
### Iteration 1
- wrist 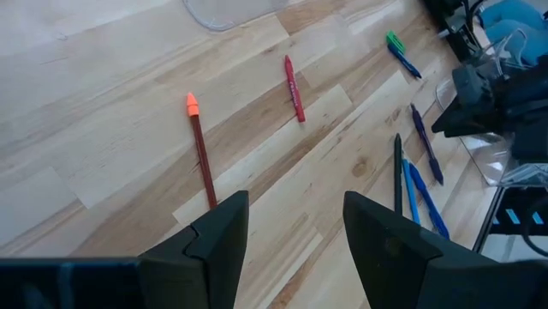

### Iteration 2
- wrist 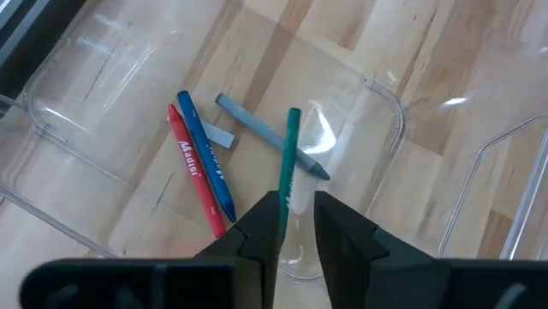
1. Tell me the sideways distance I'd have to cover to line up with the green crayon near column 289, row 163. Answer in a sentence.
Relative to the jaws, the side-to-side position of the green crayon near column 289, row 163 is 0.2 centimetres to the left.
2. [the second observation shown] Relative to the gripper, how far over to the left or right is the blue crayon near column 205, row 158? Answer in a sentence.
Laterally, the blue crayon near column 205, row 158 lies away from the gripper tips by 5.4 centimetres to the left.
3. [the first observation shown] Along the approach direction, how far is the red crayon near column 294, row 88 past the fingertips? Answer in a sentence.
The along-axis distance from the fingertips to the red crayon near column 294, row 88 works out to 25.7 centimetres.
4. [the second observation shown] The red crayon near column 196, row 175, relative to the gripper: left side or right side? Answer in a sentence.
The side of the gripper that the red crayon near column 196, row 175 is on is the left.
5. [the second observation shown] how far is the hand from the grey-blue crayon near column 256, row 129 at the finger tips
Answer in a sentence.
From the fingertips, the distance to the grey-blue crayon near column 256, row 129 comes to 8.5 centimetres.
